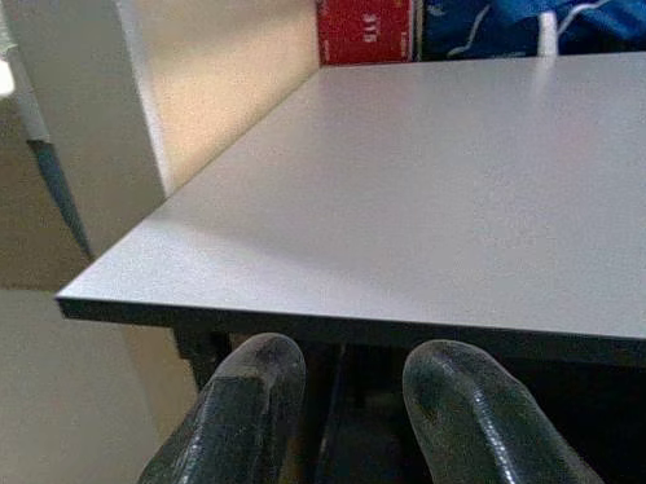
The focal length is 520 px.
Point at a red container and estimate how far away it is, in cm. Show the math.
Pixel: (361, 31)
Endpoints: (319, 32), (412, 32)
Size in pixels = 412 - 319 = 93 px
Actual size: about 15.2 cm
Distance from the camera = focal length * actual size / size in pixels = 520 * 15.2 / 93 = 85.0 cm
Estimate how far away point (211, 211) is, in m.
0.392
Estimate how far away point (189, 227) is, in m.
0.372
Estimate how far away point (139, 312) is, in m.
0.294
